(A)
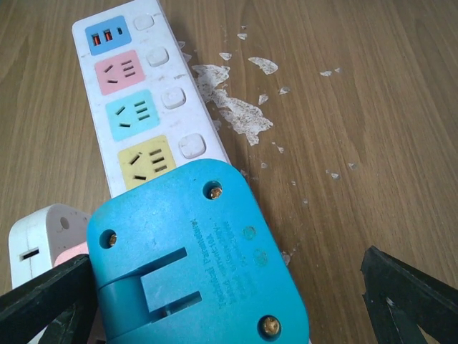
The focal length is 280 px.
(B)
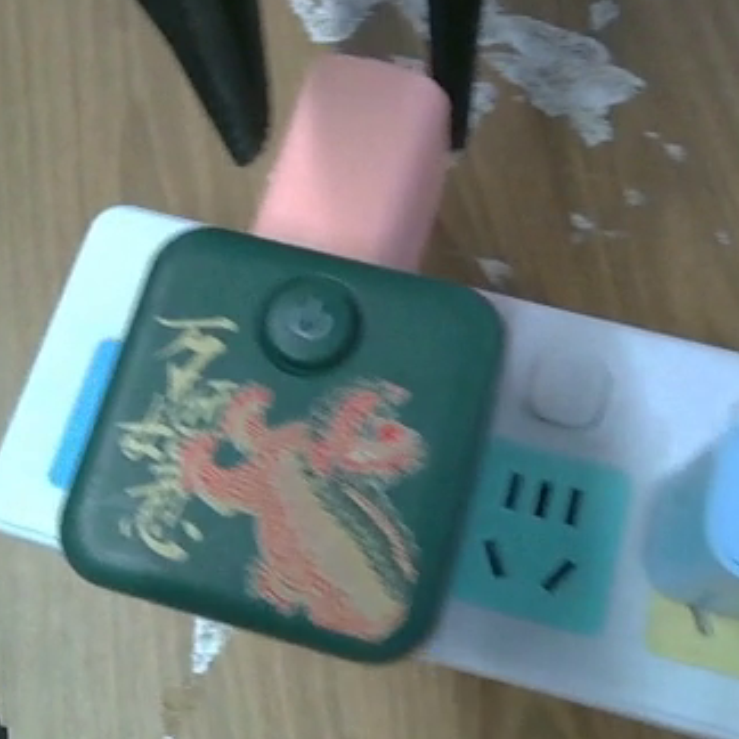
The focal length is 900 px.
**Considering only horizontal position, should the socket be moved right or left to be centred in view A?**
right

